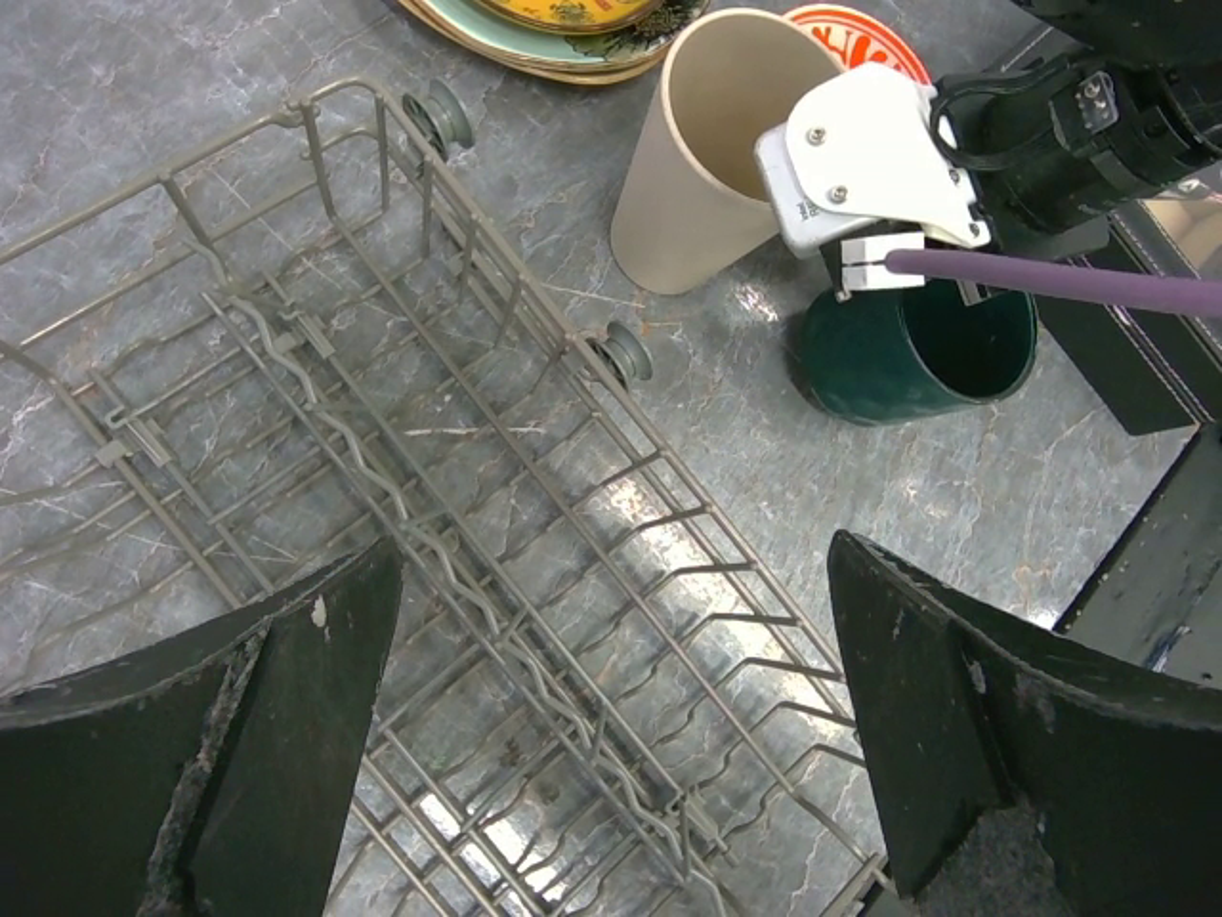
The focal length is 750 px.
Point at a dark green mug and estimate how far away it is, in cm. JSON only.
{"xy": [888, 354], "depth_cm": 34.9}
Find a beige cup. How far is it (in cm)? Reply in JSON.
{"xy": [694, 211], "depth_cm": 30.8}
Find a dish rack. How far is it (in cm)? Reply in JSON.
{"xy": [281, 354], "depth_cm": 32.8}
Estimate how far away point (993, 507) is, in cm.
45.1
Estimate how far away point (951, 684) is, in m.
0.093
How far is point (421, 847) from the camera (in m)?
0.336
